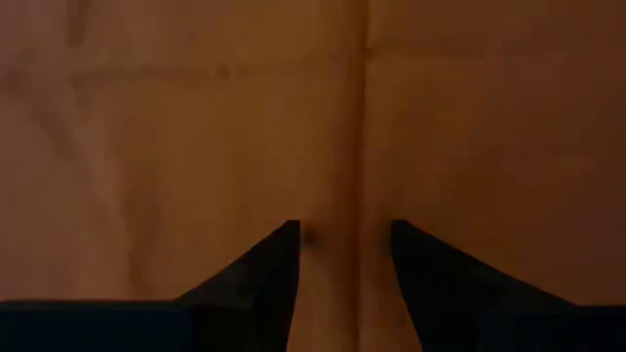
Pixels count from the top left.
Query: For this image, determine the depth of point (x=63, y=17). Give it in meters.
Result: about 0.126 meters
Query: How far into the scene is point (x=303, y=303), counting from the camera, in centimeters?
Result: about 11.3 centimeters
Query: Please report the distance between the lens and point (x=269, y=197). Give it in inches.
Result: about 4.5 inches
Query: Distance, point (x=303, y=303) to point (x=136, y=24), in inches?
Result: about 4.8 inches
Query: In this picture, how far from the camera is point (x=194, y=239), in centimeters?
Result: about 12.0 centimeters
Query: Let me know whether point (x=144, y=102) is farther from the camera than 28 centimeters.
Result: no
